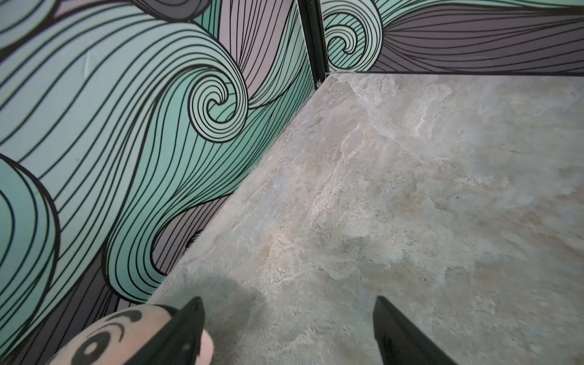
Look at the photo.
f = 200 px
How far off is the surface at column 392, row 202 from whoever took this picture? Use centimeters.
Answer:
Roughly 23.2 cm
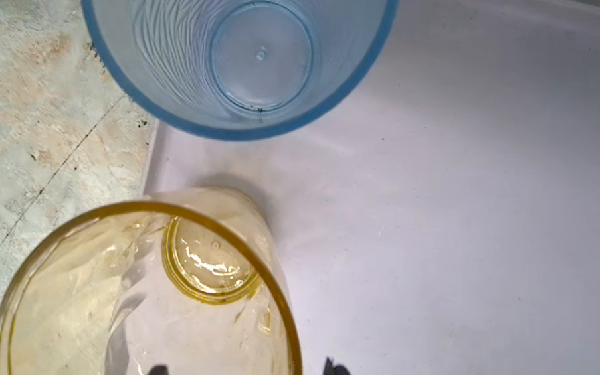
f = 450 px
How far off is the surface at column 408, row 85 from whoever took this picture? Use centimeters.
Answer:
Roughly 25.2 cm
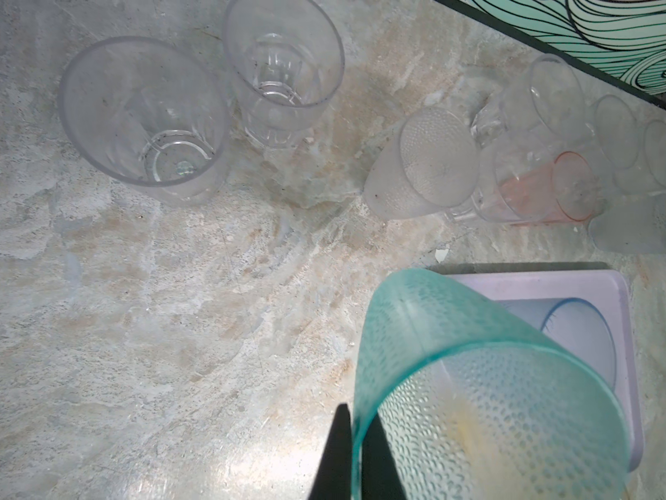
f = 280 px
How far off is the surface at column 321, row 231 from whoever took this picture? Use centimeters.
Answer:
Roughly 28.7 cm
